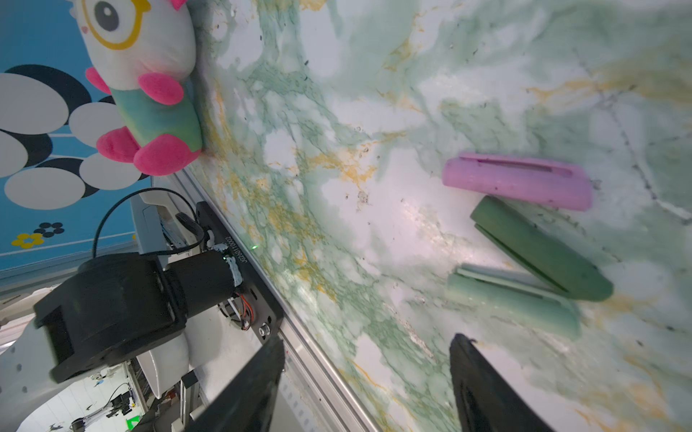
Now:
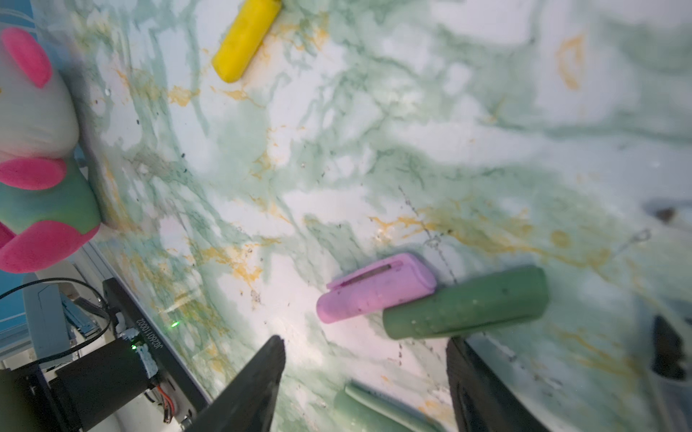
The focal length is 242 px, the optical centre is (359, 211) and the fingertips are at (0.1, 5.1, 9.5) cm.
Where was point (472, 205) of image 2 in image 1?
[672, 51]
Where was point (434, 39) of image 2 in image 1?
out of view
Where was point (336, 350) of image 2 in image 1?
[450, 240]
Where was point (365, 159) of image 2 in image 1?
[534, 25]
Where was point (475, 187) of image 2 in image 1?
[681, 29]
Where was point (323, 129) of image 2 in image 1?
[485, 2]
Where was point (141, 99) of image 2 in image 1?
[268, 12]
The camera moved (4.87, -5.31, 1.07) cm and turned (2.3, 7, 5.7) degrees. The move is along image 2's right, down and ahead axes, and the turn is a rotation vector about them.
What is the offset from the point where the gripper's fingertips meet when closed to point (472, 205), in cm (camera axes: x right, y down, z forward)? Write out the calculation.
In image 1: (672, 51)
Lens distortion: small
Without the rotation = (672, 51) rotated by (-2.3, -7, -5.7) degrees = (584, 59)
Disparity in y = 59 - 205 = -146 px
Pixels from centre = 59 - 211 = -152 px
Depth = (focal length * move down - pixels from centre * move ahead) / disparity = (242 * (-5.31) - (-152) * 1.07) / (-146) = (-1285.02 - (-162.64)) / (-146) = -1122.38 / (-146) = 7.7 cm
Right of the camera = (x - centre x) * depth / focal length = (472 - 359) * 7.7 / 242 = 3.6 cm
Down from the camera = (y - centre y) * depth / focal length = (205 - 211) * 7.7 / 242 = -0.2 cm
Offset = (right, down, depth) - fingertips = (3.6, -0.2, 7.7) - (0.1, 5.1, 9.5) = (3.5, -5.3, -1.8) cm
Between the fingers? no
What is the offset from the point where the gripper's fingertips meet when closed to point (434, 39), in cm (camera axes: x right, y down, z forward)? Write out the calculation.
In image 1: out of view, so can't triangulate
Estimated depth: about 7.7 cm
Right of the camera: about 2.4 cm
Down from the camera: about -5.1 cm
Offset = (right, down, depth) - fingertips = (2.4, -5.1, 7.7) - (0.1, 5.1, 9.5) = (2.3, -10.2, -1.8) cm
Between the fingers? no
